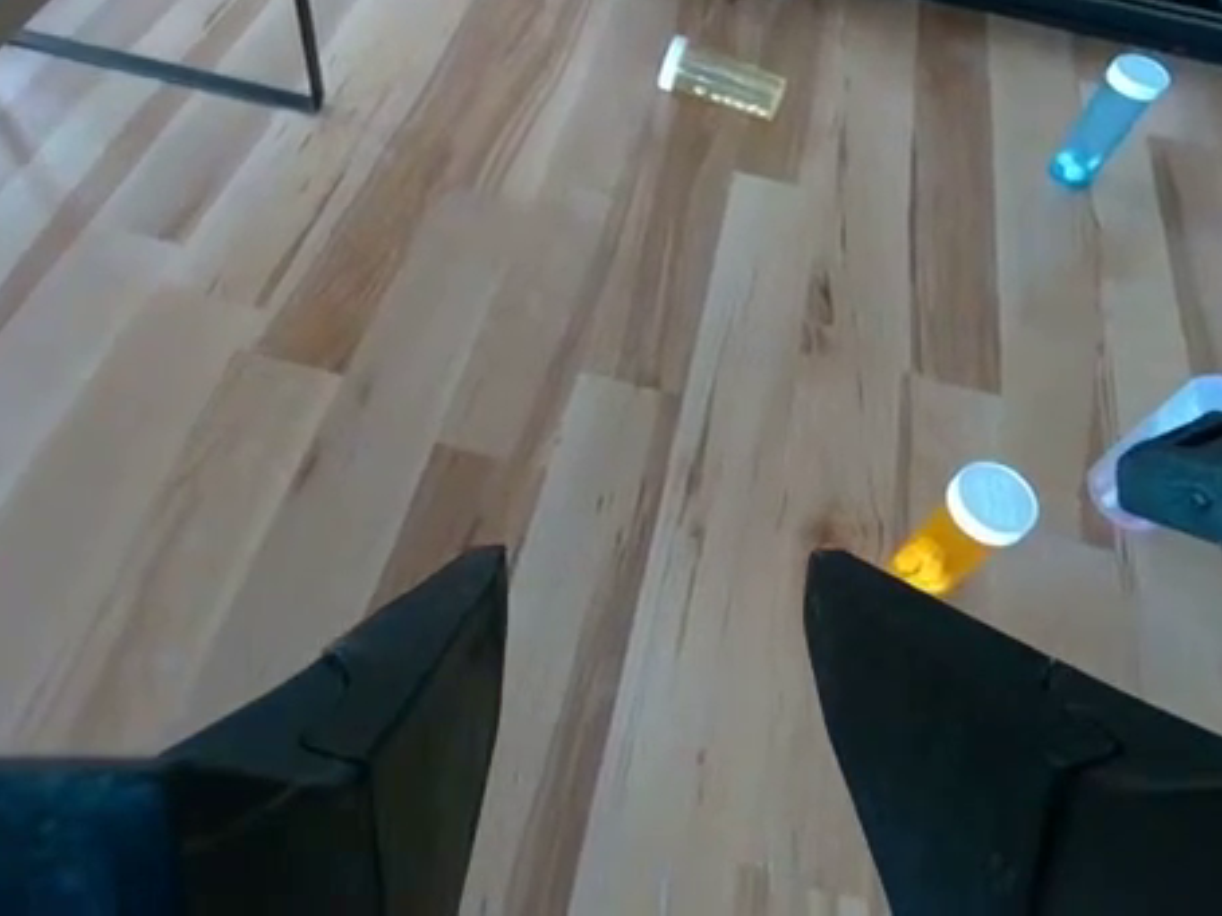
- So that the arms' paths don't cross, which object should the left-hand arm in the image handle, the pale blue bottle at (1134, 81) or the yellowish bottle at (705, 73)?
- The yellowish bottle.
- Sweeping sideways from the photo's centre, which direction gets you to the edge without ever passing the white cap at (992, 498), left or right?
- Left.
- If you tore the picture into two strips with a vertical tear separating the pale blue bottle at (1134, 81) from the yellowish bottle at (705, 73), which strip would the pale blue bottle at (1134, 81) be on, the left or right strip?
- Right.
- If you set aside whichever of the pale blue bottle at (1134, 81) and the white cap at (992, 498) is farther from the camera, is the white cap at (992, 498) what remains?
- Yes.
- A laser rangefinder at the camera fires one pulse that strikes both the white cap at (992, 498) and the pale blue bottle at (1134, 81). Does the reflection off the white cap at (992, 498) come back earlier?
- Yes.
- If this image were projected onto a see-through screen, is the white cap at (992, 498) on the left or right for viewers behind the screen?
- Left.
